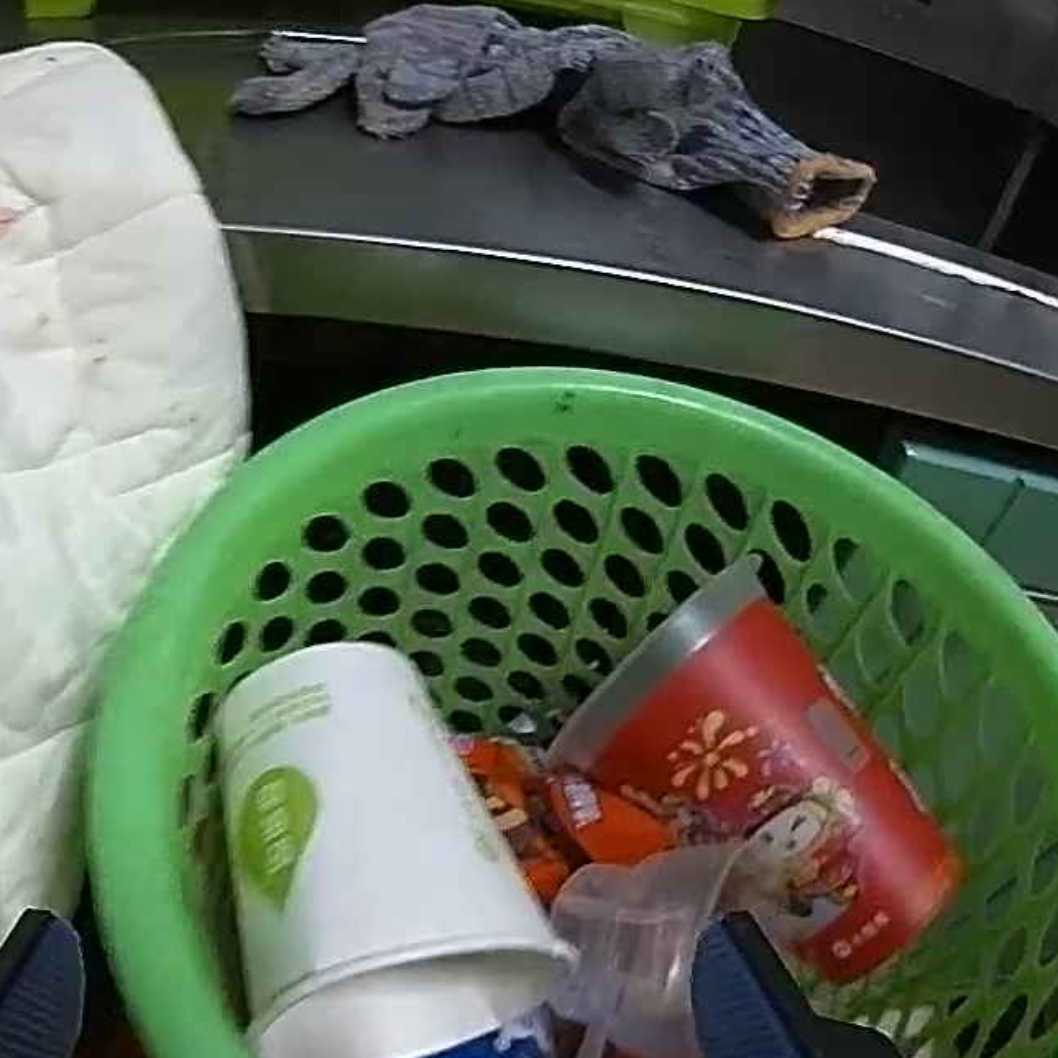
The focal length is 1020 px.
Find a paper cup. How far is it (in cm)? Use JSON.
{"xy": [365, 853], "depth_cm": 19.7}
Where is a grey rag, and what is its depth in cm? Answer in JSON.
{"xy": [657, 107], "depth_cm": 30.5}
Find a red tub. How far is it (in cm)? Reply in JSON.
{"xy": [776, 795], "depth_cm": 26.1}
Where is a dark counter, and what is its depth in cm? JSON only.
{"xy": [546, 212], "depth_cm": 30.6}
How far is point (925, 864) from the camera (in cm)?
25.5
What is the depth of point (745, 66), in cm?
62.8
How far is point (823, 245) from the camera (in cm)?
32.8
